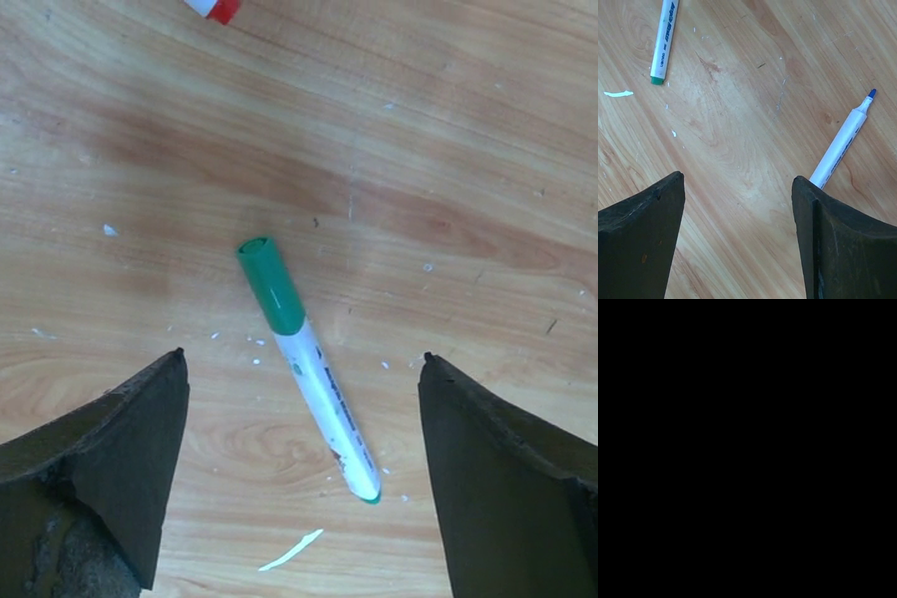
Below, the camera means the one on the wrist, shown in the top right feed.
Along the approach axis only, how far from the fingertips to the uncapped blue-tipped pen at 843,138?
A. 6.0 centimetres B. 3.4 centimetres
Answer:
A
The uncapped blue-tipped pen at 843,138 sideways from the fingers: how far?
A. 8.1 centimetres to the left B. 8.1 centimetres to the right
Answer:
B
